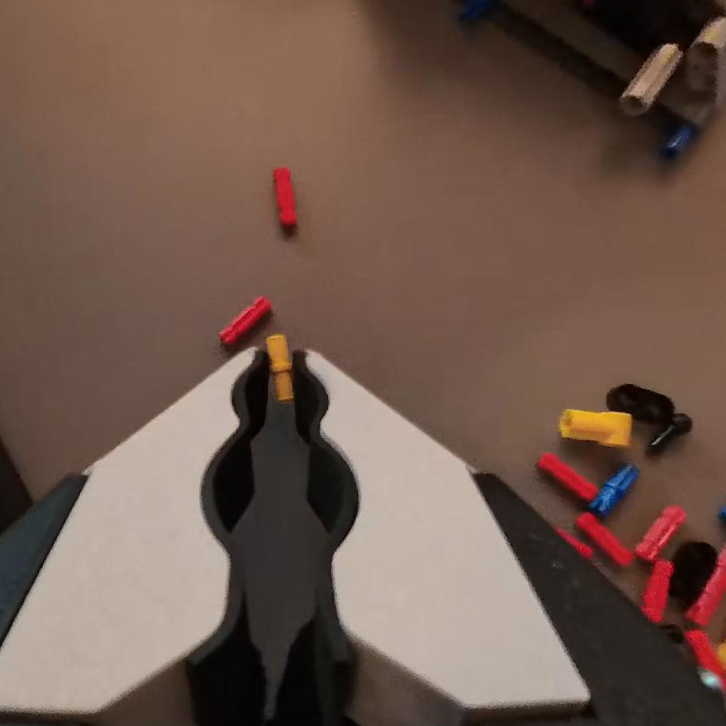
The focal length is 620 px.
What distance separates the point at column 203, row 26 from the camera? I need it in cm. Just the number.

17.5

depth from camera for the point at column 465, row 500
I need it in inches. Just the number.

3.6

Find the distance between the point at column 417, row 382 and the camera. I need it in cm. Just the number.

16.4

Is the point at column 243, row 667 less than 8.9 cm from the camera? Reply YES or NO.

NO

